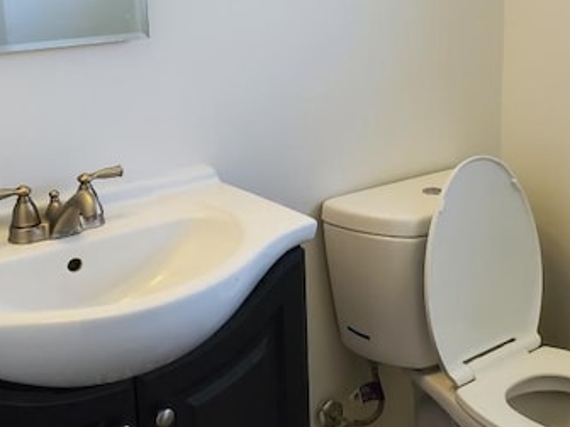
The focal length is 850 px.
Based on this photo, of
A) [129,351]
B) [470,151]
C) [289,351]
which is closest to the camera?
[129,351]

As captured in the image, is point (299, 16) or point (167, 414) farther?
point (299, 16)

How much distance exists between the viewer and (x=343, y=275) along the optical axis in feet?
5.92

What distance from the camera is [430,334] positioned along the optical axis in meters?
1.72

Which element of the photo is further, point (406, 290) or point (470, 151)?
point (470, 151)

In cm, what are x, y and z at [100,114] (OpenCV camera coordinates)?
(-33, -18, 150)

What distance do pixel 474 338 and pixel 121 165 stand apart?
815mm

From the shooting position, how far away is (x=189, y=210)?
4.97 feet

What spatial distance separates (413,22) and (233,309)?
896mm

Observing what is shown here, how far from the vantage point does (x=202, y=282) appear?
1.19 meters

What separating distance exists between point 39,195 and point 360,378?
913 millimetres

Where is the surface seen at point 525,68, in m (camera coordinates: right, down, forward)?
(0.59, -0.36, 2.05)

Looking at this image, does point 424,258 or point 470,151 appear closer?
point 424,258

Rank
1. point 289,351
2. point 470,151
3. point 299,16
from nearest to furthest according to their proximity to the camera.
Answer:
point 289,351 → point 299,16 → point 470,151

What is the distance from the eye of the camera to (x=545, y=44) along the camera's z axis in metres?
1.98

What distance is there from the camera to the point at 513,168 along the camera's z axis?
2.16m

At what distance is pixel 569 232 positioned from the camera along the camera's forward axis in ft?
6.74

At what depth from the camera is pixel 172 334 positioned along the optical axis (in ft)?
3.87

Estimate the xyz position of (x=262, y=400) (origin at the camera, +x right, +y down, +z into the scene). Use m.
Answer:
(-0.04, 0.31, 1.42)

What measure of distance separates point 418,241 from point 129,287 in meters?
0.58

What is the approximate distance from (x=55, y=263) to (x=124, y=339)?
0.95 feet

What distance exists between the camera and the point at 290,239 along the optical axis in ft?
4.51

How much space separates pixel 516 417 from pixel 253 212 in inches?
25.1
